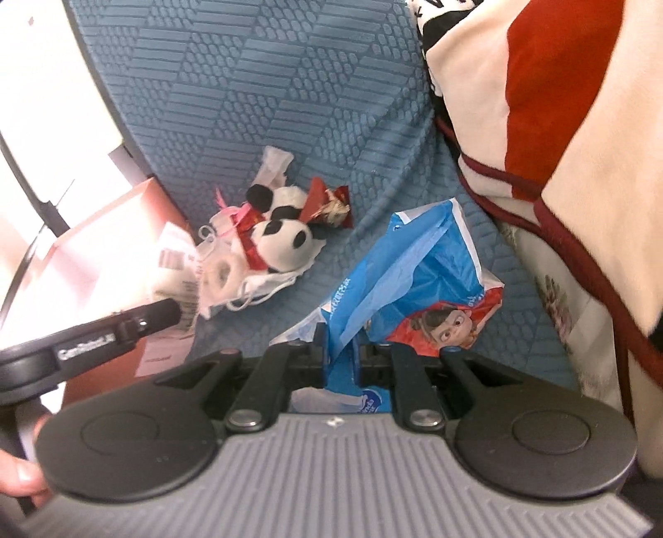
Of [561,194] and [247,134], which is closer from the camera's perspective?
[561,194]

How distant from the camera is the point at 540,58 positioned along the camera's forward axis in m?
0.130

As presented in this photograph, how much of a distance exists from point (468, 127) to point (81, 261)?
2.078 ft

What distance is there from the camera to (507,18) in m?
0.143

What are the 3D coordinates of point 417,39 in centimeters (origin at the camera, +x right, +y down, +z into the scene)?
(8.6, -23.2, 25.9)

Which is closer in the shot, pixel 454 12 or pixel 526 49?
pixel 526 49

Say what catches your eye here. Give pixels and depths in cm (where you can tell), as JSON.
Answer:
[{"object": "blue plastic bag", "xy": [415, 269], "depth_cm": 15.0}, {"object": "cream-and-red blanket", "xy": [581, 104]}]

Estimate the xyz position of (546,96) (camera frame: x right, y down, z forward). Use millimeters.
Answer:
(133, -102, 141)

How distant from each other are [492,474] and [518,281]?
24.0 cm

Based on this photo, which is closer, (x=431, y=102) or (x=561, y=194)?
(x=561, y=194)

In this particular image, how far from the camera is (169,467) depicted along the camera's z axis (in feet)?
0.126

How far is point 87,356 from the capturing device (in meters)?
0.110

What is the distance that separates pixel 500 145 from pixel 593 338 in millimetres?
164

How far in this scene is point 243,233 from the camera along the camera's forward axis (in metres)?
0.350

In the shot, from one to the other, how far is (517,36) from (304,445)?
24.0 cm

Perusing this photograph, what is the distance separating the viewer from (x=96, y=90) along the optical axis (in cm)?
26.3

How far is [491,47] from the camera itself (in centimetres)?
16.8

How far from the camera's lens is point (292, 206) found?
0.320 m
